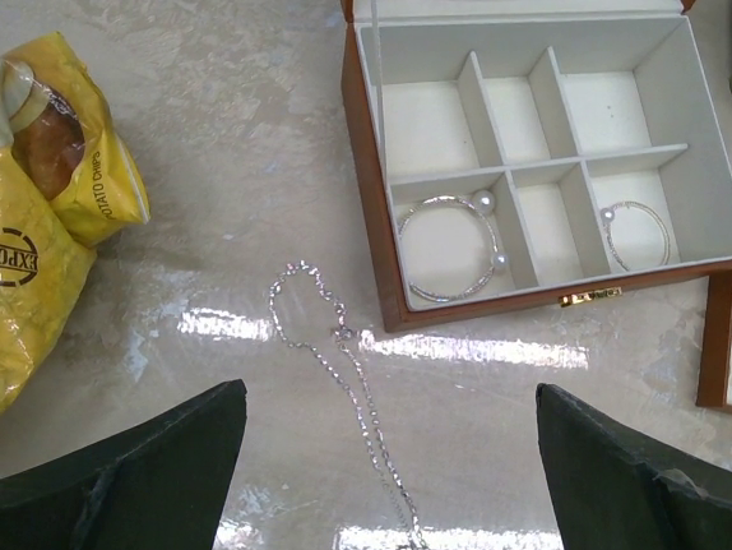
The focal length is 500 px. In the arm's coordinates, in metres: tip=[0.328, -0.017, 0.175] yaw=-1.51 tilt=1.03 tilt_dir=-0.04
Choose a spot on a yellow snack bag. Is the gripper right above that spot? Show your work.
Yellow snack bag: at (51, 217)
Where the gripper would land: (351, 397)
Offset right in the image ≈ -0.142 m
Offset up in the image ≈ 0.078 m
Image right, in the arm's axes = (cos(yaw), sin(yaw)) = (cos(-1.51), sin(-1.51)) = (0.061, -0.998)
Image up, in the arm's axes = (-sin(yaw), cos(yaw)) = (0.998, 0.061)
Move = offset right × image right + offset up × image up = -0.142 × (0.061, -0.998) + 0.078 × (0.998, 0.061) = (0.069, 0.146) m
New position = tip + move = (0.328, -0.017) + (0.069, 0.146) = (0.397, 0.129) m
Distance to move = √(0.069² + 0.146²) = 0.161 m
Lined up (within 0.02 m)? 0.161 ≥ 0.02, so no
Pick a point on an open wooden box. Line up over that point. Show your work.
Open wooden box: at (364, 192)
Where the gripper would land: (351, 397)
Offset right in the image ≈ 0.004 m
Offset up in the image ≈ 0.125 m
Image right, in the arm's axes = (cos(yaw), sin(yaw)) = (cos(-1.51), sin(-1.51)) = (0.061, -0.998)
Image up, in the arm's axes = (-sin(yaw), cos(yaw)) = (0.998, 0.061)
Move = offset right × image right + offset up × image up = 0.004 × (0.061, -0.998) + 0.125 × (0.998, 0.061) = (0.125, 0.004) m
New position = tip + move = (0.328, -0.017) + (0.125, 0.004) = (0.453, -0.013) m
Distance to move = √(0.125² + 0.004²) = 0.125 m
Lined up to begin with (within 0.02 m)? 0.125 ≥ 0.02, so no
